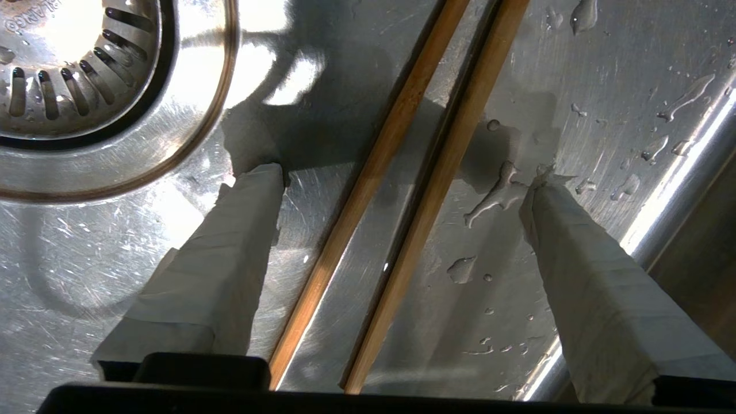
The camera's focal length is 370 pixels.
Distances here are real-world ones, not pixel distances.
dist pixel x=435, y=148 to pixel x=477, y=44? Reply in plain English. About 3.8cm, straight-line.
Please compute the straight-line distance between pixel x=491, y=364 and pixel x=334, y=293. Reply in plain English. They're about 9.9cm apart.
What's the additional depth of pixel x=383, y=228 compared with pixel x=477, y=44? Reply in plain English. Approximately 2.3cm.
